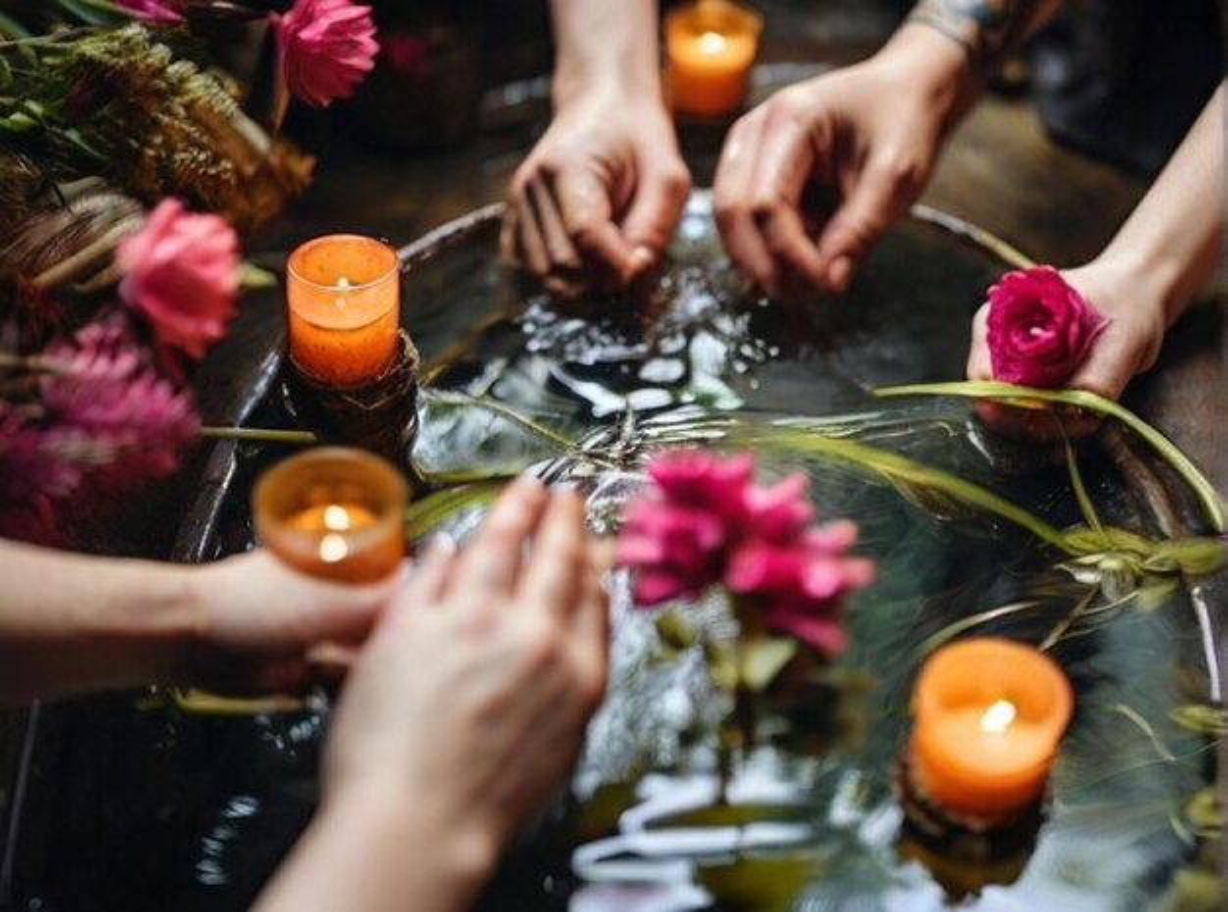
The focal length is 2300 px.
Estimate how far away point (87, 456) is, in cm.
82.1
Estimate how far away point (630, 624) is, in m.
0.92
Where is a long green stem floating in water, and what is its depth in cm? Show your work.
Position in the image: (1095, 408)
Endpoints: (879, 389), (1221, 503)
Span in pixels = √((1221 − 879)² + (503 − 389)²) = 360 px
Real span ≈ 15.4 cm
Distance from the camera = focal length × real span / span in pixels = 2300 × 15.4 / 360 = 98.4 cm
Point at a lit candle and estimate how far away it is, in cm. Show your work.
Position in the image: (987, 724)
Endpoints: (960, 812), (1013, 642)
Span in pixels = √((1013 − 960)² + (812 − 642)²) = 178 px
Real span ≈ 6.6 cm
Distance from the camera = focal length × real span / span in pixels = 2300 × 6.6 / 178 = 85.3 cm
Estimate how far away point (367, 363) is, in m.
1.00
